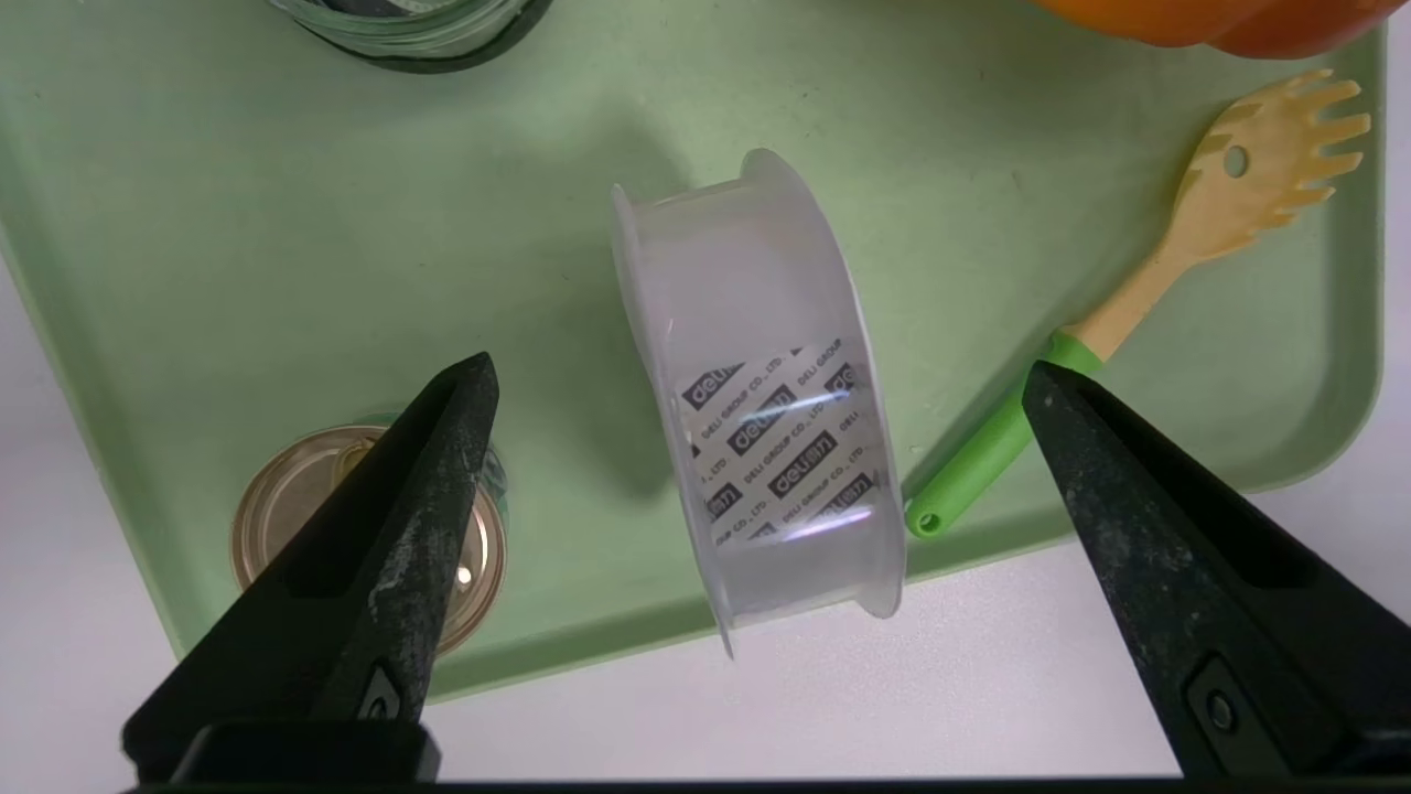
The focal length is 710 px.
The breadth of the white reel is about 0.036 metres.
The longest measurement of the white reel is around 0.081 metres.
The estimated depth of the white reel from the camera is 0.117 metres.
